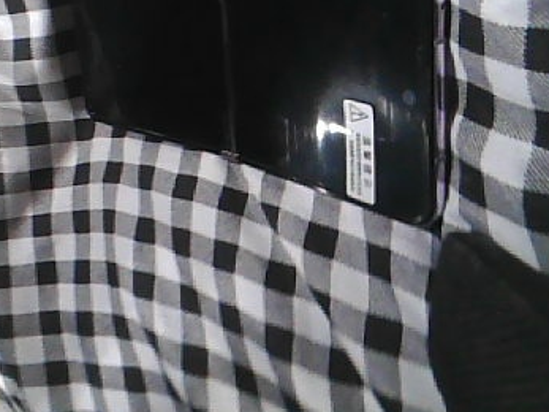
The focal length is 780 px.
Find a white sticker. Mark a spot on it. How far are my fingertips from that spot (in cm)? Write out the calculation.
Where the fingertips would meet: at (169, 298), depth: about 12.0 cm
White sticker: at (359, 146), depth: about 22.7 cm
Forward = object depth - fingertip depth = 22.7 - 12.0 = 10.7 cm
Right of the fingertips: about 5.5 cm
Down from the fingertips: about -1.7 cm
Distance = sqrt(forward^2 + right^2 + down^2) = sqrt(10.7^2 + 5.5^2 + (-1.7)^2) = 12.2 cm
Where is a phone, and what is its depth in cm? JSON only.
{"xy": [255, 84], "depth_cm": 25.6}
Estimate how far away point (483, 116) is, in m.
0.196
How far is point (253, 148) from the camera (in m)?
0.266
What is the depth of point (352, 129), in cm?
22.8
